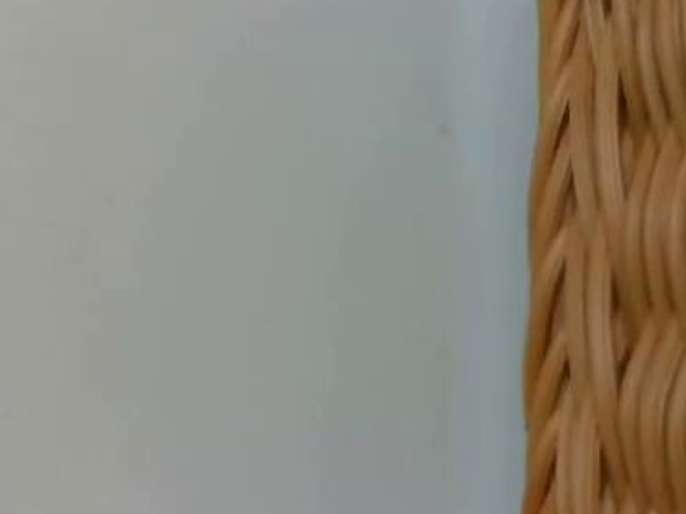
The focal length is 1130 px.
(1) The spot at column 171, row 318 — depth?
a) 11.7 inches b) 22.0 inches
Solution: a) 11.7 inches
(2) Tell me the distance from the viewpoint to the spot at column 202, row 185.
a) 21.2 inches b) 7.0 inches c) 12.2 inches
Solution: c) 12.2 inches
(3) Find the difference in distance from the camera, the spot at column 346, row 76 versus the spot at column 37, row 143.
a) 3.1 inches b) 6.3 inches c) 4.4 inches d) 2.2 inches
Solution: d) 2.2 inches
